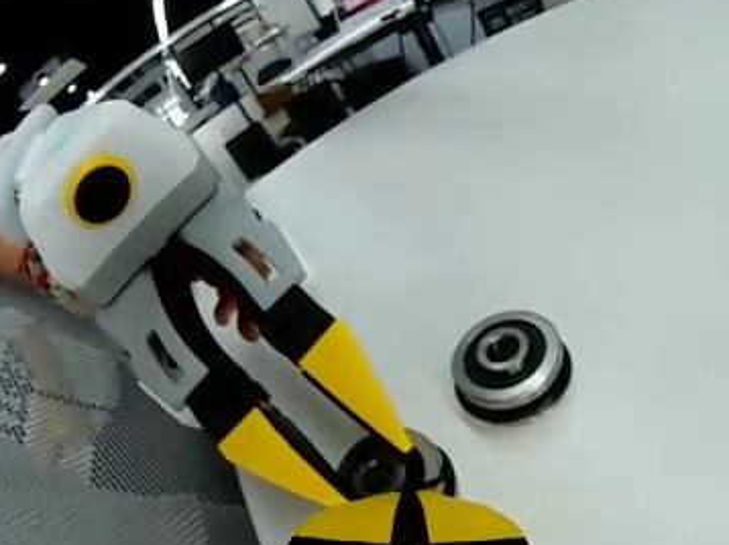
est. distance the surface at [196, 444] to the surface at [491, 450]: 17.6 cm
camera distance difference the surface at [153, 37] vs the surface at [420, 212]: 407.2 cm
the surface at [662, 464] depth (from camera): 10.0 cm
